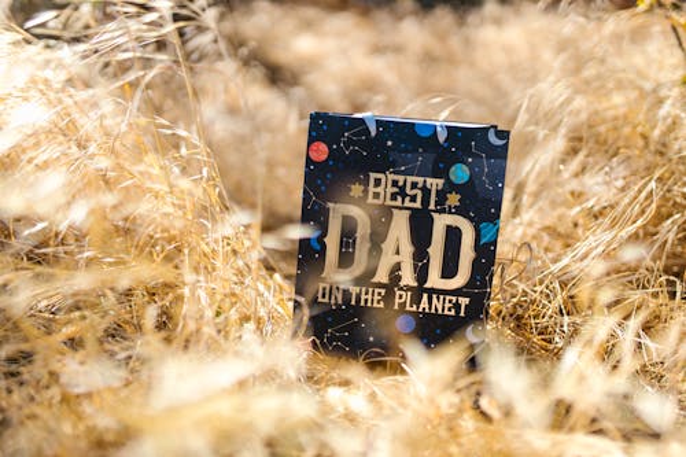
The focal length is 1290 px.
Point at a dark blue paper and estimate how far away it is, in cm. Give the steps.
Position in the image: (416, 209)
Endpoints: (364, 354), (427, 121)
Size in the image = √((427 − 364)² + (354 − 121)²) = 241 px
Physical size ≈ 22.0 cm
Depth = focal length × physical size ÷ size in the image = 1290 × 22.0 ÷ 241 = 117.8 cm
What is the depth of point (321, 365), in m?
1.18
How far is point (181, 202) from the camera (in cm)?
125.0
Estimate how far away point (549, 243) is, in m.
1.46
